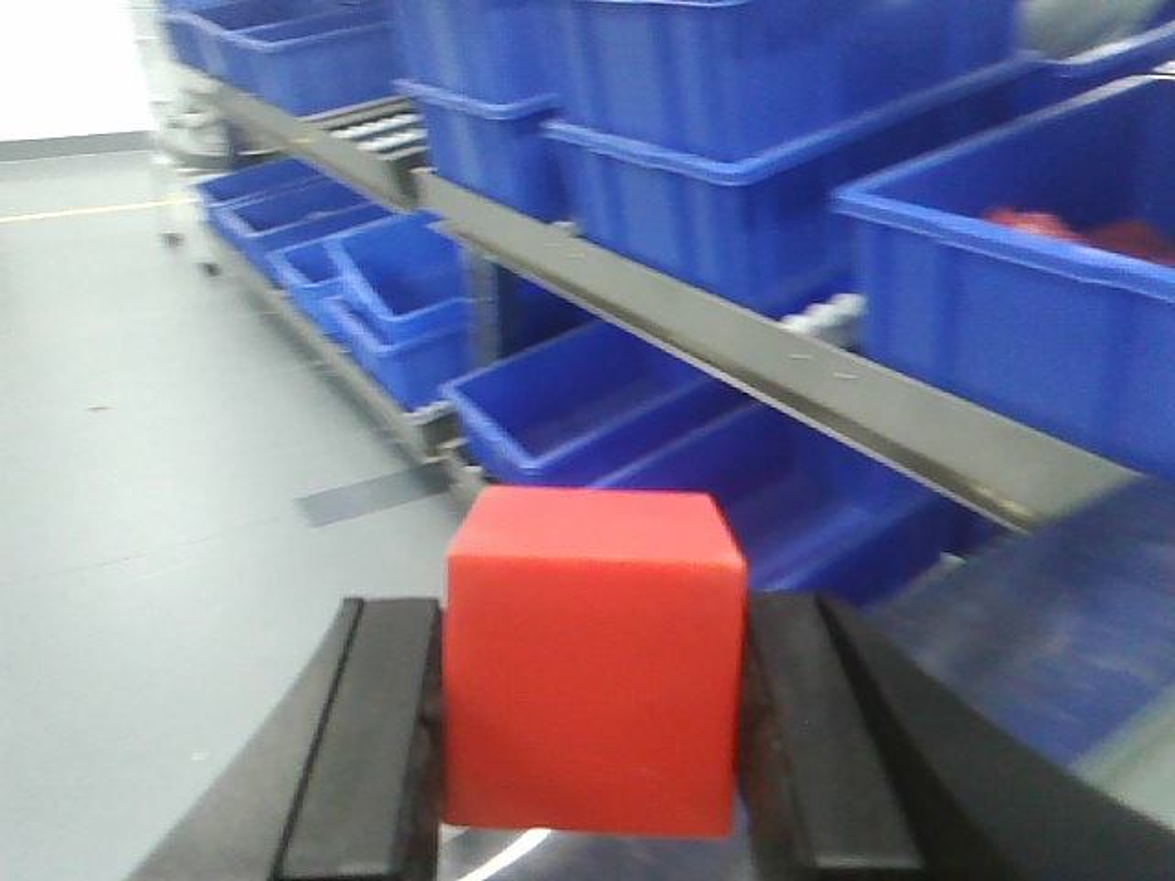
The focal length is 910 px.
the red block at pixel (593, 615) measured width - 3 centimetres.
